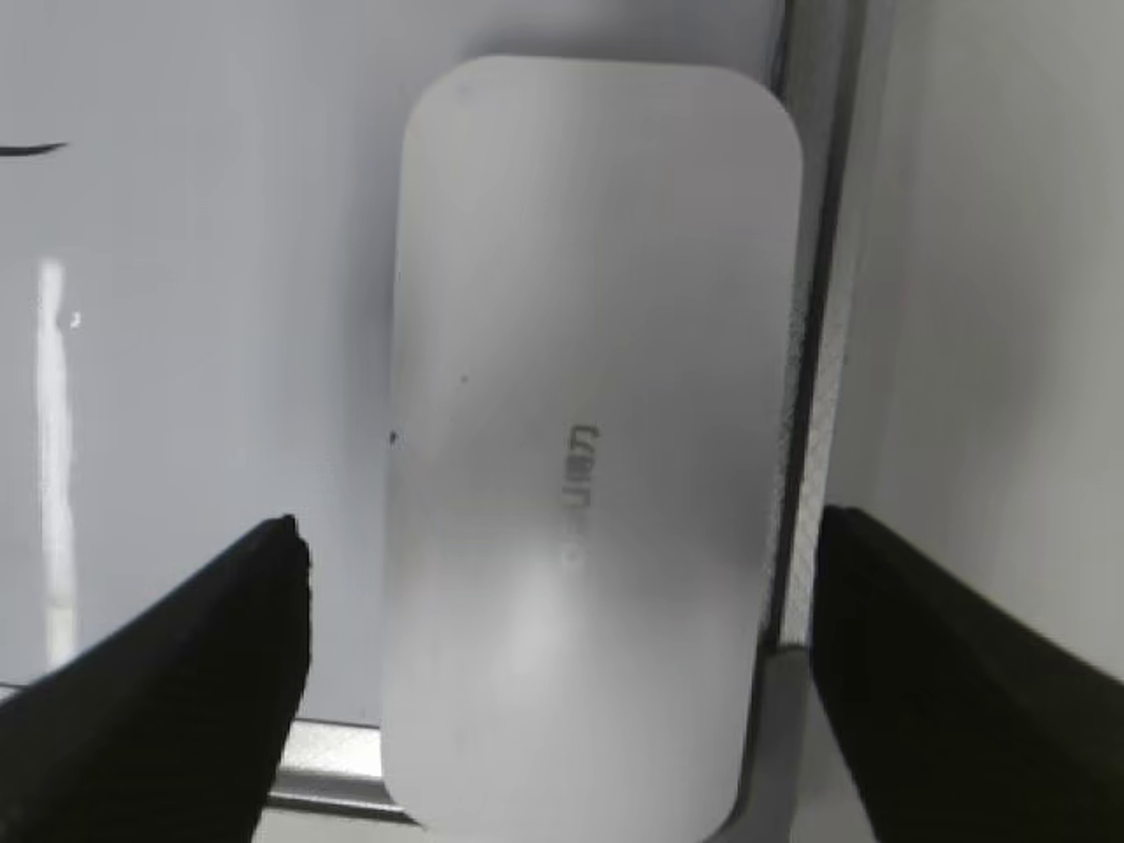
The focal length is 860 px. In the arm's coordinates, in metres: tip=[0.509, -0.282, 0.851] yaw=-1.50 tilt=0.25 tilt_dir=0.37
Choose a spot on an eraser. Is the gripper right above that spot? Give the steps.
Eraser: at (589, 439)
Where the gripper would land: (563, 528)
Error right in the image ≈ 0.004 m
Error up in the image ≈ 0.014 m
Image right, in the arm's axes = (cos(yaw), sin(yaw)) = (cos(-1.50), sin(-1.50)) = (0.071, -0.997)
Image up, in the arm's axes = (-sin(yaw), cos(yaw)) = (0.997, 0.071)
Move = error right × image right + error up × image up = 0.004 × (0.071, -0.997) + 0.014 × (0.997, 0.071) = (0.014, -0.003) m
New position = tip + move = (0.509, -0.282) + (0.014, -0.003) = (0.523, -0.285) m
Length of the move = √(0.014² + (-0.003)²) = 0.014 m
Lined up (within 0.02 m)? 0.014 < 0.02, so yes
